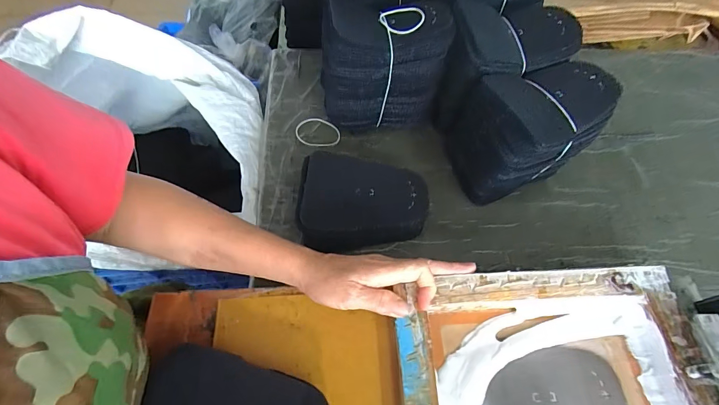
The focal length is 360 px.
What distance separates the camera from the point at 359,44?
385mm

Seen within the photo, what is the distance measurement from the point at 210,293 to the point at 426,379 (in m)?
0.225

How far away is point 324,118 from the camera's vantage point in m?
0.534

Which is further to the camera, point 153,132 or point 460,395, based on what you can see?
point 153,132

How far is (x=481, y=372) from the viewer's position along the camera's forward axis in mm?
330

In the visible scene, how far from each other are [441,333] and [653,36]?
0.696 metres

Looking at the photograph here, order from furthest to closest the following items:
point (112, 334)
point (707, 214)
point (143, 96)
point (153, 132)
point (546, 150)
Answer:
point (153, 132) > point (143, 96) > point (707, 214) > point (546, 150) > point (112, 334)

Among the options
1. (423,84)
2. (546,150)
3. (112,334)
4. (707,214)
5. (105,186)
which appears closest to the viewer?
(112,334)

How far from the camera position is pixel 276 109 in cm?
53.3

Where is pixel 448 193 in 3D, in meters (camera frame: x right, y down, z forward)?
(0.121, -0.013, 0.490)

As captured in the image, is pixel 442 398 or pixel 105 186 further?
pixel 442 398

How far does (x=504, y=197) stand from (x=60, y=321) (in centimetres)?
46.5

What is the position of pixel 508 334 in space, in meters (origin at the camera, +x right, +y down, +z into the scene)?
(0.144, 0.128, 0.350)

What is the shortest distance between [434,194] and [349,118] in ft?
0.502

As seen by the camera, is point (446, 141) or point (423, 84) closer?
point (423, 84)

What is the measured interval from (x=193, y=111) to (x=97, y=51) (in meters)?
0.306

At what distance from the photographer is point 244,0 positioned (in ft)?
3.086

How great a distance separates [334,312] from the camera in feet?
1.190

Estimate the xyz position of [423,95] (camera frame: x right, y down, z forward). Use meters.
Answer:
(0.081, -0.136, 0.462)

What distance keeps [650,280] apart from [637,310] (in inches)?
1.25

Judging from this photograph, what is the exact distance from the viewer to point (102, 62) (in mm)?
645

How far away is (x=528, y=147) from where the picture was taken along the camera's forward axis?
35.9cm

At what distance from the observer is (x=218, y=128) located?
19.46 inches
